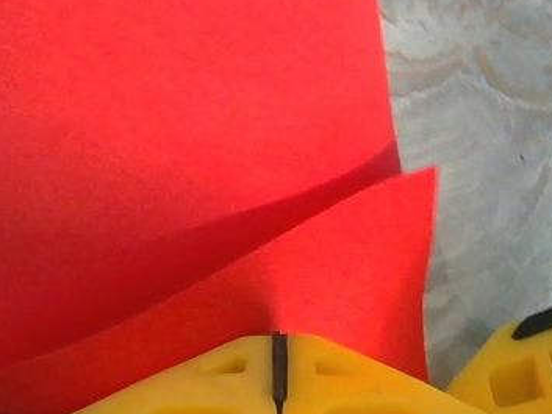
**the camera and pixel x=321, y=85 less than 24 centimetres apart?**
yes

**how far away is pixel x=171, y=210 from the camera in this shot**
8.7 centimetres

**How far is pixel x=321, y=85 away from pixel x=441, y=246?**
5.2 centimetres

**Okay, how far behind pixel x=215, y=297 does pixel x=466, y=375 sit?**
4.2 centimetres

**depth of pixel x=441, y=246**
13.9 centimetres

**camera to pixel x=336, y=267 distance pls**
11.1 centimetres

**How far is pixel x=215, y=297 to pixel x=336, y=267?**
2.8 centimetres

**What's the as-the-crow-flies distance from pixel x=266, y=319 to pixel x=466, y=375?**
5.7 centimetres

